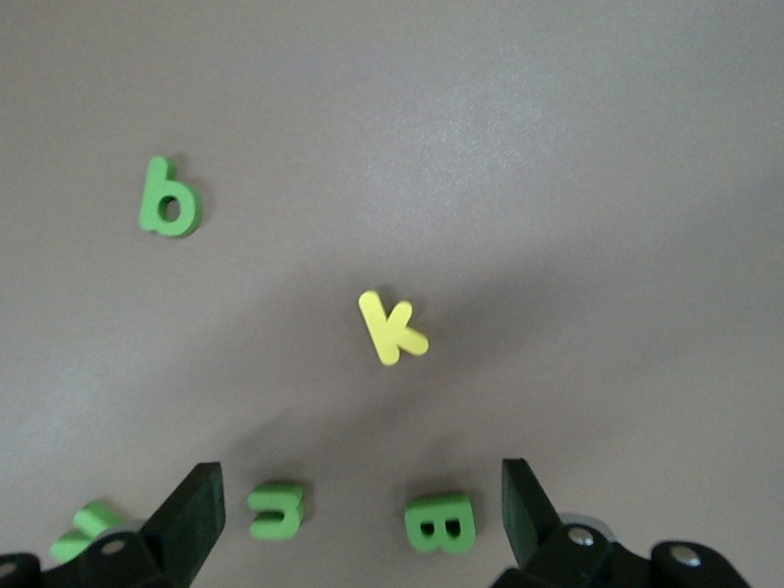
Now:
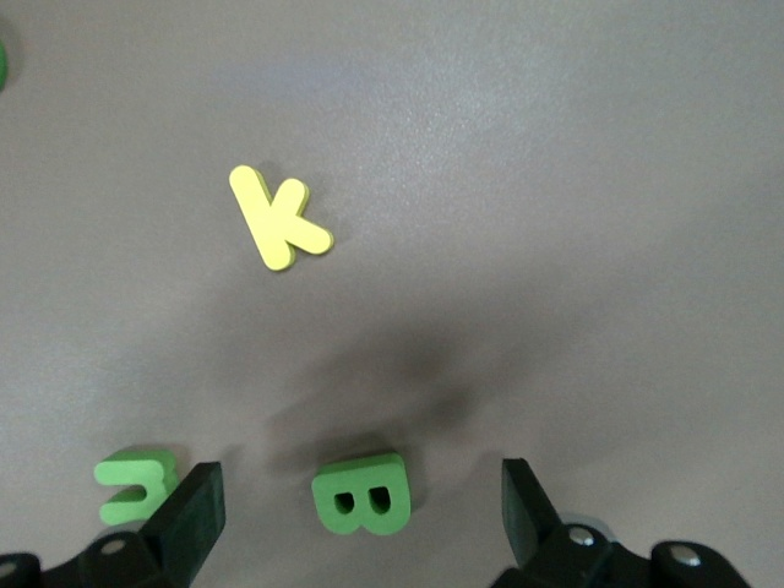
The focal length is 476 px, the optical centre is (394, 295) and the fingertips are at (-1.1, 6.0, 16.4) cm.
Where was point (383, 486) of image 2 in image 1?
[455, 517]
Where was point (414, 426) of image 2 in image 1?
[478, 473]
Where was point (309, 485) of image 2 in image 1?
[402, 517]
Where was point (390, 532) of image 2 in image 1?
[460, 551]
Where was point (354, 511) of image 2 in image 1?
[434, 535]
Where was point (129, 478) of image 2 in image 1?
[271, 504]
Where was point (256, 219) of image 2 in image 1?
[377, 330]
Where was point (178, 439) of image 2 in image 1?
[306, 478]
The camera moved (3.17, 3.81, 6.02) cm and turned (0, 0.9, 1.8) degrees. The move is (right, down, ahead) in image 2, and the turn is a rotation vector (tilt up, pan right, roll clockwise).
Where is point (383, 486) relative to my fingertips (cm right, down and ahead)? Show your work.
Match in image 1: (455, 517)
Lens distortion: small
With the camera's turn undone = (455, 517) rotated by (0, -0.9, -1.8) degrees = (454, 515)
Shift in x = 454 - 383 = 71 px
Pixels from centre = 454 - 394 = 60 px
Depth = (focal length * move right - pixels from centre * move ahead) / shift = (476 * 3.17 - 60 * 6.02) / 71 = (1508.92 - 361.2) / 71 = 1147.72 / 71 = 16.2 cm
Right of the camera = (x - centre x) * depth / focal length = (383 - 394) * 16.2 / 476 = -0.4 cm
Down from the camera = (y - centre y) * depth / focal length = (486 - 295) * 16.2 / 476 = 6.5 cm
From the fingertips = (right, down, depth) - fingertips = (-0.4, 6.5, 16.2) - (-1.1, 6.0, 16.4) = (0.7, 0.5, -0.2) cm
If I closed now, would that point be between the fingertips? yes
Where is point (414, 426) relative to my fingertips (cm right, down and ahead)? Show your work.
Match in image 1: (478, 473)
Lens distortion: small
With the camera's turn undone = (478, 473) rotated by (0, -0.9, -1.8) degrees = (476, 470)
Shift in x = 476 - 414 = 62 px
Pixels from centre = 476 - 394 = 82 px
Depth = (focal length * move right - pixels from centre * move ahead) / shift = (476 * 3.17 - 82 * 6.02) / 62 = (1508.92 - 493.64) / 62 = 1015.28 / 62 = 16.4 cm
Right of the camera = (x - centre x) * depth / focal length = (414 - 394) * 16.4 / 476 = 0.7 cm
Down from the camera = (y - centre y) * depth / focal length = (426 - 295) * 16.4 / 476 = 4.5 cm
From the fingertips = (right, down, depth) - fingertips = (0.7, 4.5, 16.4) - (-1.1, 6.0, 16.4) = (1.8, -1.5, 0.0) cm
If I closed now, would that point be between the fingertips? maybe
